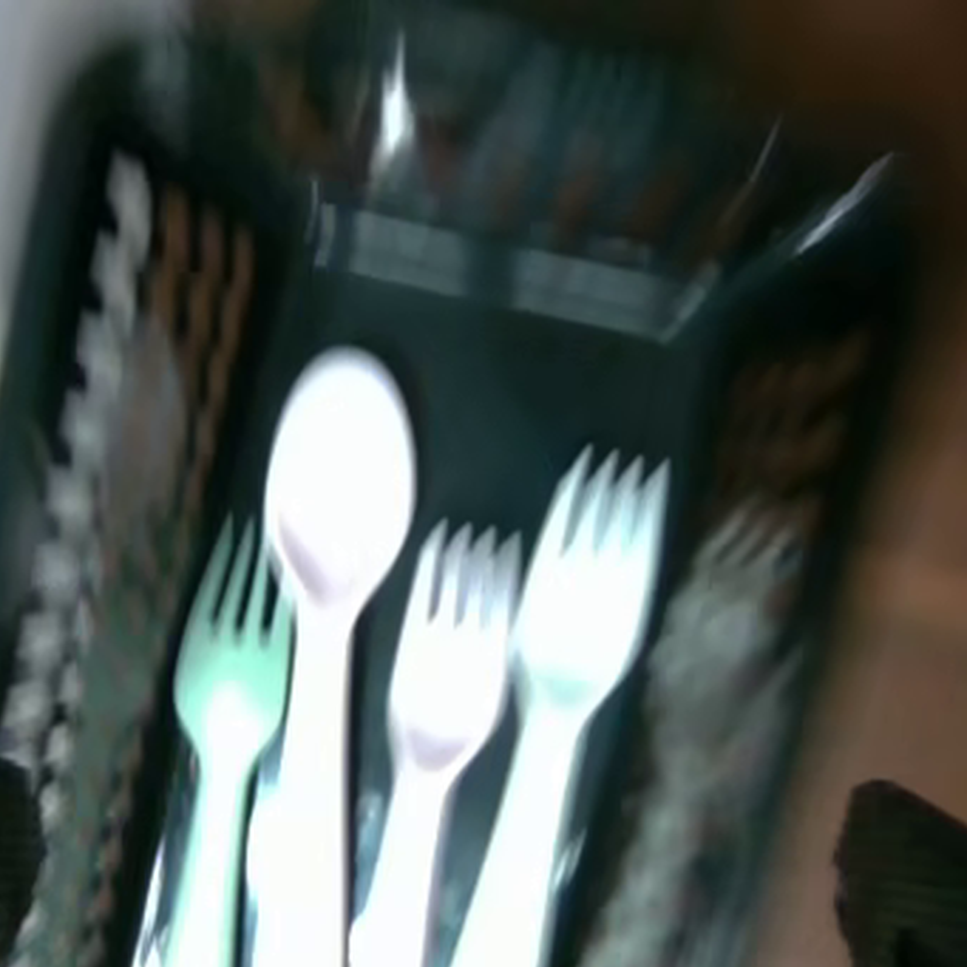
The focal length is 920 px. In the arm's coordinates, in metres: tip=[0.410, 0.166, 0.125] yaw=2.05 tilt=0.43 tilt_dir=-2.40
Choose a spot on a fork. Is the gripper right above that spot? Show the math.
Fork: pixel (233, 650)
Spot straight below the gripper: (494, 644)
Gap right in the picture ≈ -0.065 m
Gap up in the picture ≈ -0.003 m
Picture right, in the arm's axes = (cos(yaw), sin(yaw)) = (cos(2.05), sin(2.05)) = (-0.461, 0.887)
Picture up, in the arm's axes = (-sin(yaw), cos(yaw)) = (-0.887, -0.461)
Move = gap right × picture right + gap up × picture up = -0.065 × (-0.461, 0.887) + (-0.003) × (-0.887, -0.461) = (0.033, -0.056) m
New position = tip + move = (0.410, 0.166) + (0.033, -0.056) = (0.443, 0.110) m
Distance to move = √(0.033² + (-0.056)²) = 0.065 m
Lined up (within 0.02 m)? 0.065 ≥ 0.02, so no
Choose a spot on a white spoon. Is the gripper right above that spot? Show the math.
White spoon: pixel (341, 457)
Spot straight below the gripper: (494, 644)
Gap right in the picture ≈ -0.038 m
Gap up in the picture ≈ 0.044 m
Picture right, in the arm's axes = (cos(yaw), sin(yaw)) = (cos(2.05), sin(2.05)) = (-0.461, 0.887)
Picture up, in the arm's axes = (-sin(yaw), cos(yaw)) = (-0.887, -0.461)
Move = gap right × picture right + gap up × picture up = -0.038 × (-0.461, 0.887) + 0.044 × (-0.887, -0.461) = (-0.022, -0.054) m
New position = tip + move = (0.410, 0.166) + (-0.022, -0.054) = (0.388, 0.112) m
Distance to move = √((-0.022)² + (-0.054)²) = 0.058 m
Lined up (within 0.02 m)? 0.058 ≥ 0.02, so no
